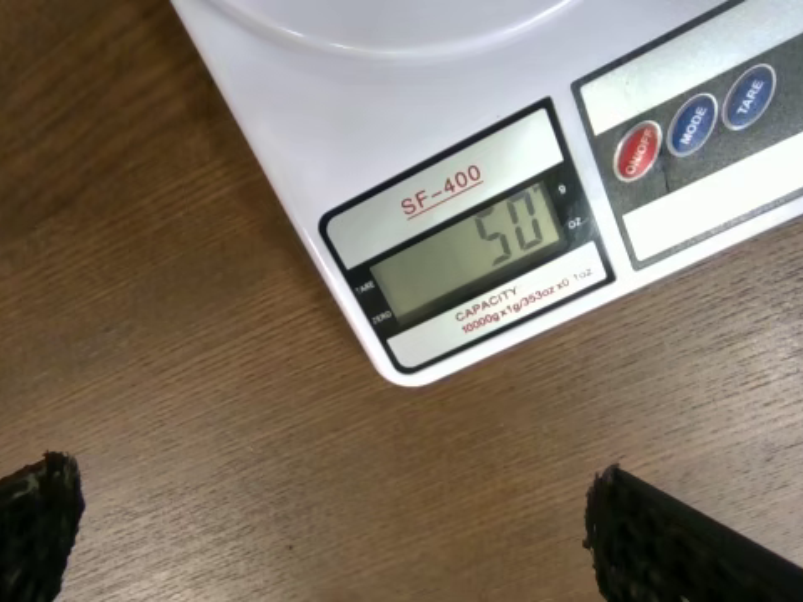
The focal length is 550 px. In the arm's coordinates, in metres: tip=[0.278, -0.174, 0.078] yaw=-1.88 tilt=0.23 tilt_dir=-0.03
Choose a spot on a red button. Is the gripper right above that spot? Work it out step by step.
Red button: at (641, 141)
Spot straight below the gripper: (359, 341)
Offset right in the picture ≈ 0.074 m
Offset up in the picture ≈ 0.064 m
Picture right, in the arm's axes = (cos(yaw), sin(yaw)) = (cos(-1.88), sin(-1.88)) = (-0.304, -0.953)
Picture up, in the arm's axes = (-sin(yaw), cos(yaw)) = (0.953, -0.304)
Move = offset right * picture right + offset up * picture up = 0.074 * (-0.304, -0.953) + 0.064 * (0.953, -0.304) = (0.038, -0.090) m
Target = tip + move = (0.278, -0.174) + (0.038, -0.090) = (0.316, -0.264) m
Distance to move = sqrt(0.038^2 + (-0.090)^2) = 0.098 m
Lined up (within 0.02 m)? 0.098 >= 0.02, so no
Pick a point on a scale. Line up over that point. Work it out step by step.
Scale: at (522, 151)
Spot straight below the gripper: (359, 341)
Offset right in the picture ≈ 0.043 m
Offset up in the picture ≈ 0.060 m
Picture right, in the arm's axes = (cos(yaw), sin(yaw)) = (cos(-1.88), sin(-1.88)) = (-0.304, -0.953)
Picture up, in the arm's axes = (-sin(yaw), cos(yaw)) = (0.953, -0.304)
Move = offset right * picture right + offset up * picture up = 0.043 * (-0.304, -0.953) + 0.060 * (0.953, -0.304) = (0.044, -0.059) m
Target = tip + move = (0.278, -0.174) + (0.044, -0.059) = (0.322, -0.233) m
Distance to move = sqrt(0.044^2 + (-0.059)^2) = 0.074 m
Already lined up (within 0.02 m)? 0.074 >= 0.02, so no
